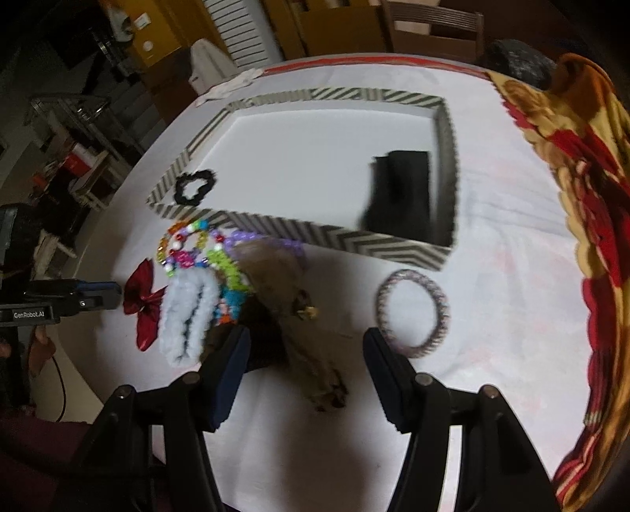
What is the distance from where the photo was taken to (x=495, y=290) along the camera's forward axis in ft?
0.472

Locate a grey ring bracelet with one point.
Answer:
[412,310]

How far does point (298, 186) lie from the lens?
0.762ft

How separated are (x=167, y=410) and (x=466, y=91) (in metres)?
0.522

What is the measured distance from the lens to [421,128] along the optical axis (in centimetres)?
23.1

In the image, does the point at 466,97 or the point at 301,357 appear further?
the point at 466,97

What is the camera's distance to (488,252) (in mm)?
157

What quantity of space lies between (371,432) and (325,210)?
0.182 meters

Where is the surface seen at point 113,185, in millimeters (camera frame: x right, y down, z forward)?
(-2306, -1020, 2103)

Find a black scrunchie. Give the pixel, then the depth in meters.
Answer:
[195, 187], 0.282 meters

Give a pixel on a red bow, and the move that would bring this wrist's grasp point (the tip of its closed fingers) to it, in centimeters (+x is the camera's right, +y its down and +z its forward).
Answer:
[144, 303], offset (-16.9, -0.1, 8.2)

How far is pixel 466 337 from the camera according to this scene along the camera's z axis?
138 millimetres

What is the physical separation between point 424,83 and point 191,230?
439 mm

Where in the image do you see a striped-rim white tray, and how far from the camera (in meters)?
[315, 232], 0.174 meters

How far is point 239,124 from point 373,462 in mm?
450

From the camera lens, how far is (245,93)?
412 millimetres

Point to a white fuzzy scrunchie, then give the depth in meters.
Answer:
(189, 315), 0.164 meters

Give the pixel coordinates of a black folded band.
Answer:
(401,196)

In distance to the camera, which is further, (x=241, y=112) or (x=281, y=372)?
(x=241, y=112)

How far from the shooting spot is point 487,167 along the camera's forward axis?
190 millimetres

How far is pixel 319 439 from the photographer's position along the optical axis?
0.136 m

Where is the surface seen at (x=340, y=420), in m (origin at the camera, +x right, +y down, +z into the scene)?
(0.024, 0.101, 0.139)

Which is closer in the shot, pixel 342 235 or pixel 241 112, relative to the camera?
pixel 342 235
